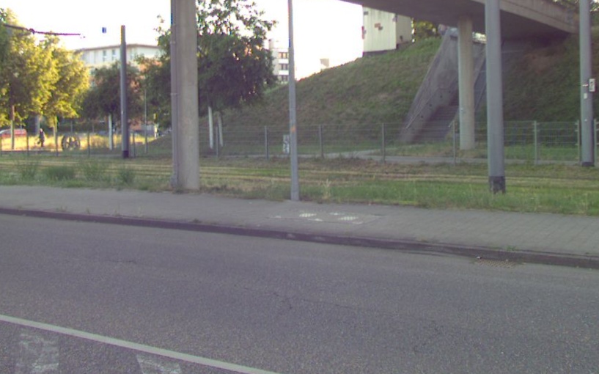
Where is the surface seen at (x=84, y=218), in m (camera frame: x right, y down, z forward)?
(-3.83, 0.55, 12.78)

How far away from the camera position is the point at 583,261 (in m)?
9.00

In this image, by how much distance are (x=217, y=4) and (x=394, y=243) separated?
2553 cm

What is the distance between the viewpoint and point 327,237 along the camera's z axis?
10579 millimetres

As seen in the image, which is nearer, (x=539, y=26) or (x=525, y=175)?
(x=525, y=175)

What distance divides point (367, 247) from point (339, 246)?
38cm

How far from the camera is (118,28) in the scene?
1213 inches

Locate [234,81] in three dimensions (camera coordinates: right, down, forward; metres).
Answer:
(-2.99, -4.77, 33.52)

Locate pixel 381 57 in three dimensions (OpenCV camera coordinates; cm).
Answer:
(508, -793, 4647)

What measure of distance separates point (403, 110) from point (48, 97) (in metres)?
27.6

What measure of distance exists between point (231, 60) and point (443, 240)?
24.0 meters

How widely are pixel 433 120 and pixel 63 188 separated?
27188mm

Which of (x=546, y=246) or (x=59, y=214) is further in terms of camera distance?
(x=59, y=214)

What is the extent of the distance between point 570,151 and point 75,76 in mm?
40464

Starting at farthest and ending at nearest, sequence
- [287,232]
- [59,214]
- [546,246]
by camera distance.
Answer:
[59,214] → [287,232] → [546,246]

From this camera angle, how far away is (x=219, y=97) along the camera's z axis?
121ft

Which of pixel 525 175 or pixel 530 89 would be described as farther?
pixel 530 89

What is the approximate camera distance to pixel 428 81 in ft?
137

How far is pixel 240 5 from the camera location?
109 ft

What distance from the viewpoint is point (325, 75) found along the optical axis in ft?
153

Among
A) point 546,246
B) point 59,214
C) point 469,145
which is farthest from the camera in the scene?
point 469,145

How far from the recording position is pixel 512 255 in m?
9.36

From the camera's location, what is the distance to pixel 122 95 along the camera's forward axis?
128 ft
